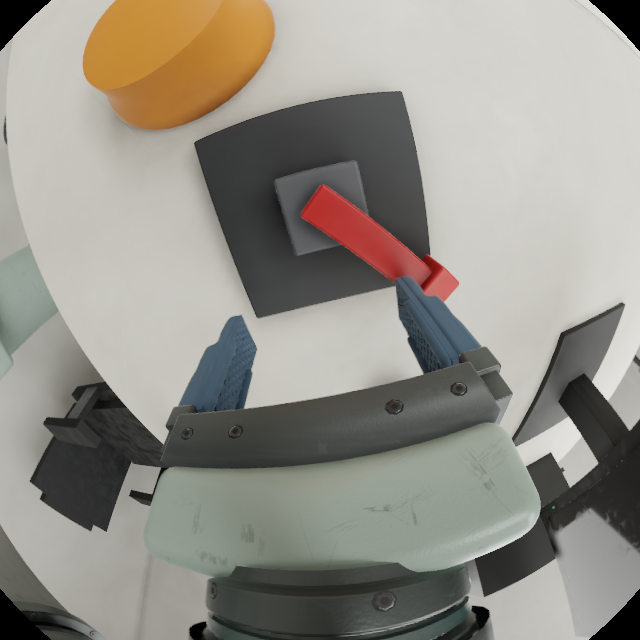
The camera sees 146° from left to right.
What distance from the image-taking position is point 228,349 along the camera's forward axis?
12.1 centimetres

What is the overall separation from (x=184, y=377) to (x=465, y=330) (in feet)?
0.91

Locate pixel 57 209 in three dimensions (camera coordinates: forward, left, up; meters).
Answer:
(0.140, 0.275, 0.116)

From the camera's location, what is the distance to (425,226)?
162 mm

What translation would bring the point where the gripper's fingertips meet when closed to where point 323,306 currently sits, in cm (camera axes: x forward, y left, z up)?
(6.2, -0.2, 0.9)

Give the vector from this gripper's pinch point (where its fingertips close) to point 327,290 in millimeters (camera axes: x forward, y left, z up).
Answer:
(33, -5, 19)

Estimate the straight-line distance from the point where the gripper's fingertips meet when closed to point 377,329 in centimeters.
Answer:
9.4

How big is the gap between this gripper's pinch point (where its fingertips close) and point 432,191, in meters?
0.13

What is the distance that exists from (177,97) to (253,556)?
218 millimetres

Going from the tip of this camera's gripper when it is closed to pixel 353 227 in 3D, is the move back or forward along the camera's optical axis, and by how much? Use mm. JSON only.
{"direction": "back", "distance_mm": 23}

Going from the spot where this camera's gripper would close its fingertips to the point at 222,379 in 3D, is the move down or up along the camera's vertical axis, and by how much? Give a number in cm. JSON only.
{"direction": "down", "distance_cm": 2.9}

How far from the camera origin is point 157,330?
0.22 metres

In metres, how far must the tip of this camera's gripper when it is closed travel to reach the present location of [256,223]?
0.08

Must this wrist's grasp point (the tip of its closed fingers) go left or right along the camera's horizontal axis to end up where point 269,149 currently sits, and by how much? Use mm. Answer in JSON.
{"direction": "left", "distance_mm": 33}

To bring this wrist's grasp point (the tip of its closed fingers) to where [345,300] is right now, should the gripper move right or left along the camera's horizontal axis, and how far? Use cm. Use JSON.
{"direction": "right", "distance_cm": 2.1}

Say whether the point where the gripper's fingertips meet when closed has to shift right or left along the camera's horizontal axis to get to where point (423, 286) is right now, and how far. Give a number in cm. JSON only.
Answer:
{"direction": "right", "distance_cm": 6.4}

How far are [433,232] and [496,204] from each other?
0.07m

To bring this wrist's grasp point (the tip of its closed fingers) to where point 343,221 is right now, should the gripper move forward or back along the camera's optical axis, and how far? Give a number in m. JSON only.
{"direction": "back", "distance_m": 0.025}

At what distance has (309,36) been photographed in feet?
0.32

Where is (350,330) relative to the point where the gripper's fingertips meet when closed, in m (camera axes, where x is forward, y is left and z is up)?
(0.076, -0.027, -0.012)
